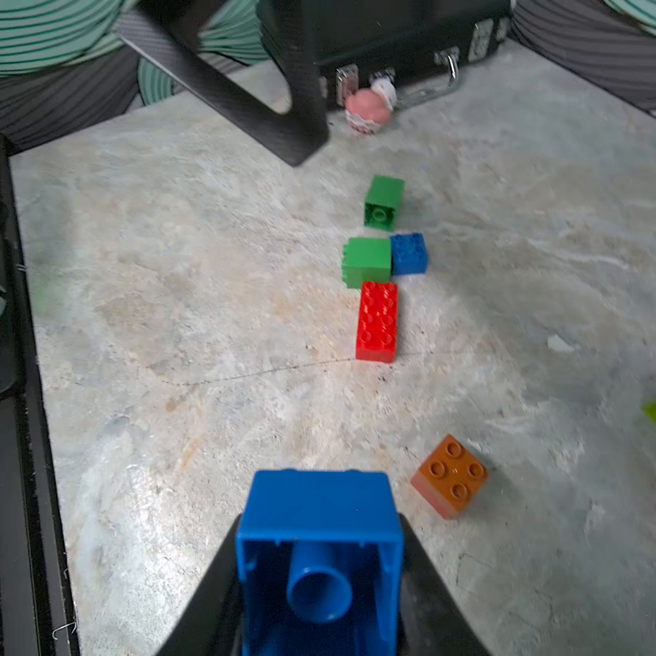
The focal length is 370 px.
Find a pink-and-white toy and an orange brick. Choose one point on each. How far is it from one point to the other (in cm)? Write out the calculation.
Pink-and-white toy: at (368, 107), depth ≈ 44.8 cm
Orange brick: at (451, 473), depth ≈ 23.7 cm
Gap across the image ≈ 33.5 cm
Depth gap = 44.8 - 23.7 = 21.1 cm
Distance = sqrt(gap across the image^2 + depth gap^2) = sqrt(33.5^2 + 21.1^2) = 39.6 cm
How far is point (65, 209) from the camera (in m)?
0.428
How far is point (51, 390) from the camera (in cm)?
31.4
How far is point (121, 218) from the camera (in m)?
0.413
